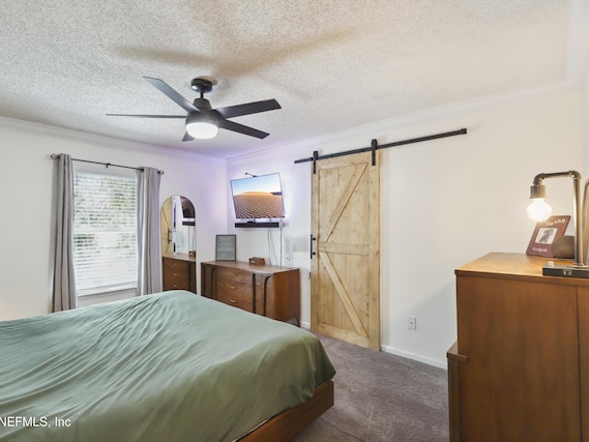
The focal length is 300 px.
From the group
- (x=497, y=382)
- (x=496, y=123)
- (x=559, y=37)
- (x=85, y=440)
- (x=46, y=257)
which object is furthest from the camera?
(x=46, y=257)

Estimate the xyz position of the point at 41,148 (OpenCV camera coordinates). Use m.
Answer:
(-2.86, -0.82, 3.29)

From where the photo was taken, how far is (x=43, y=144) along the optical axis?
10.8ft

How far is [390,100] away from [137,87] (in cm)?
218

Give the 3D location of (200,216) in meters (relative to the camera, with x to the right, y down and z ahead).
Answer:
(-1.52, -0.07, 4.76)

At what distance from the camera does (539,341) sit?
1.28 meters

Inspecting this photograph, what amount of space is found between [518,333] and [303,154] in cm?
317

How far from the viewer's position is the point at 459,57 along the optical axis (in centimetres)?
203

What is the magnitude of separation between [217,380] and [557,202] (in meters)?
2.80

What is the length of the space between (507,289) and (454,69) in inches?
65.5

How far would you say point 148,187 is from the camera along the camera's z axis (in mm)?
4024

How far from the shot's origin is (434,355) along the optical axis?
9.75 feet

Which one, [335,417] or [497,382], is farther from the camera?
[335,417]

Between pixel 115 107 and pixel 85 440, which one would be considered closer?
pixel 85 440

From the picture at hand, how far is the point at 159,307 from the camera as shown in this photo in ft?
8.07

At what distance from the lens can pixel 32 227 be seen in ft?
10.5

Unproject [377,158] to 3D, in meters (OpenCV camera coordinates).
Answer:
(0.92, -0.70, 3.35)

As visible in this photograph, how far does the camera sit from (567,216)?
2.12 m

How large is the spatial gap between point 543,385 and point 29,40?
3.23 m

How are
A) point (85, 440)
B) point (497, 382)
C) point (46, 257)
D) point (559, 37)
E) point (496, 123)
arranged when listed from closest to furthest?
point (85, 440)
point (497, 382)
point (559, 37)
point (496, 123)
point (46, 257)

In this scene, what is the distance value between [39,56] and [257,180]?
2.75 metres

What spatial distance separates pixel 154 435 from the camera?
1213mm
